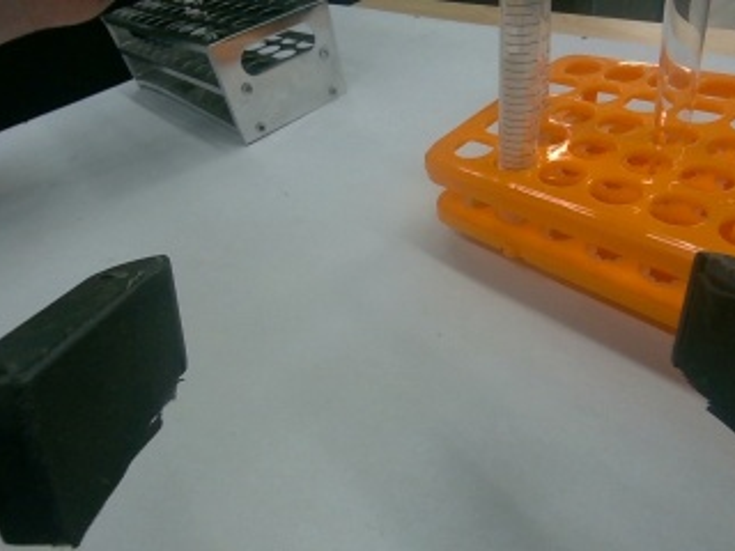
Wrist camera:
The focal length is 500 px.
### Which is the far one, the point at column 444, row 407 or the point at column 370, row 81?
the point at column 370, row 81

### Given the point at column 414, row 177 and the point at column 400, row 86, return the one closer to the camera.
the point at column 414, row 177

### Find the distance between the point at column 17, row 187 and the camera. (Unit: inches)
16.3 inches

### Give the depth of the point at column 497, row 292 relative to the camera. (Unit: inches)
8.7 inches

